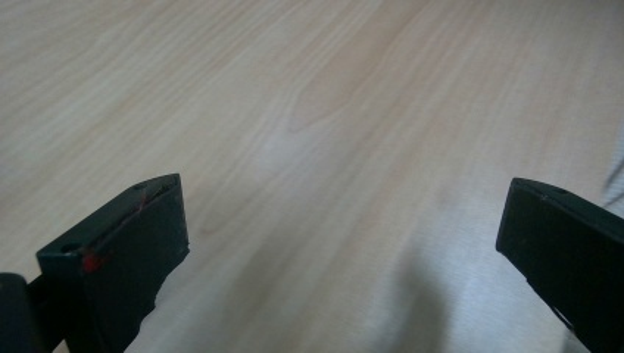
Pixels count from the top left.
> Is the point at x=452, y=40 less than 18 in from the camera? Reply YES or NO.
YES
> Is the point at x=267, y=106 less than 3 in from the camera? Reply YES or NO.
NO
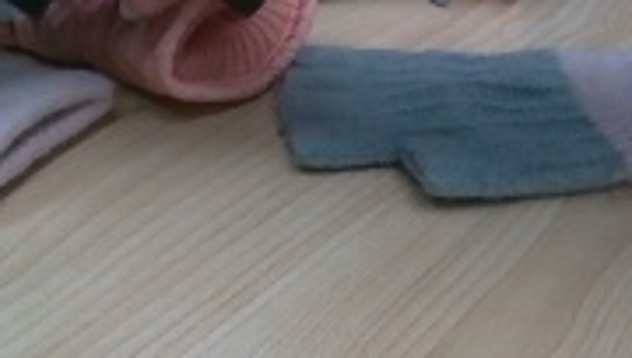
> Is the point at x=310, y=331 less than 12 in from the camera? Reply YES or NO.
YES
> Is the point at x=433, y=261 less than 13 in from the camera? Reply YES or NO.
YES
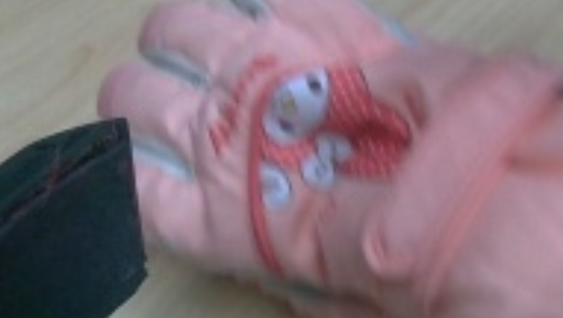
> Is the point at x=98, y=254 less than 2 in from the camera? Reply YES or NO.
NO
> Is the point at x=417, y=145 less than 2.8 in from the camera? Reply YES or NO.
NO
